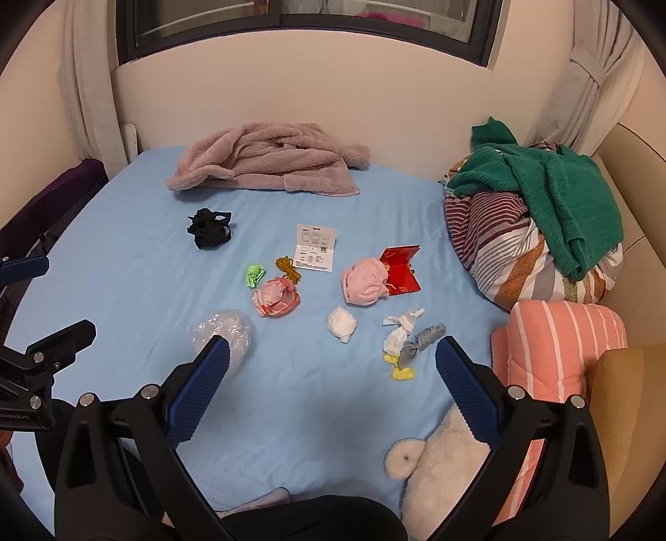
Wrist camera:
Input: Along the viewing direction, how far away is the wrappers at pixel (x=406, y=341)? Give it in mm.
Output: Around 477mm
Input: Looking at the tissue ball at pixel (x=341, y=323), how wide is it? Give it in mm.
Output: Around 57mm
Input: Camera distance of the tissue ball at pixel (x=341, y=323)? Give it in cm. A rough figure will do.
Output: Around 46cm
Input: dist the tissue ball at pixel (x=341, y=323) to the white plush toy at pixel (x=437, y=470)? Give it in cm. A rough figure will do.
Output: Around 31cm
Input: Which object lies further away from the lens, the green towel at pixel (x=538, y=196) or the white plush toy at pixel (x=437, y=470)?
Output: The green towel
